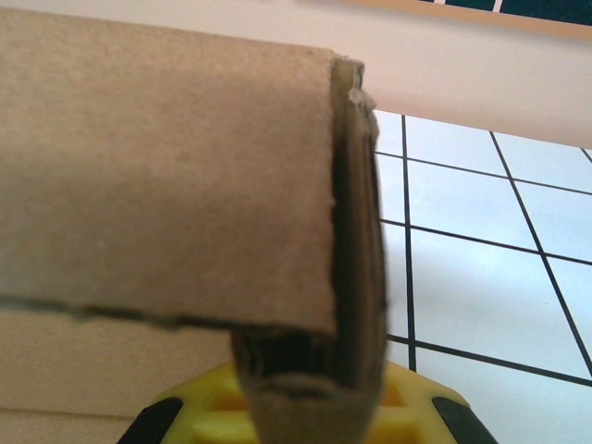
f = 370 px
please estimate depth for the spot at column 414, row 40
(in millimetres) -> 383 millimetres
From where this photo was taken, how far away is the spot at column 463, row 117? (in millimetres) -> 418 millimetres
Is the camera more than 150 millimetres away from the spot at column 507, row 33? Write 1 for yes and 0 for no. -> 1
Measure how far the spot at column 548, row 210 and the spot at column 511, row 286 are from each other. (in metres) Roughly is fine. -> 0.11 metres
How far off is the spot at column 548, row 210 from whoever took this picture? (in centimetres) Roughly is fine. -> 31 centimetres
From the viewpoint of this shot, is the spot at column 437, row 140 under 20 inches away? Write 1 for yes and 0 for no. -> 1
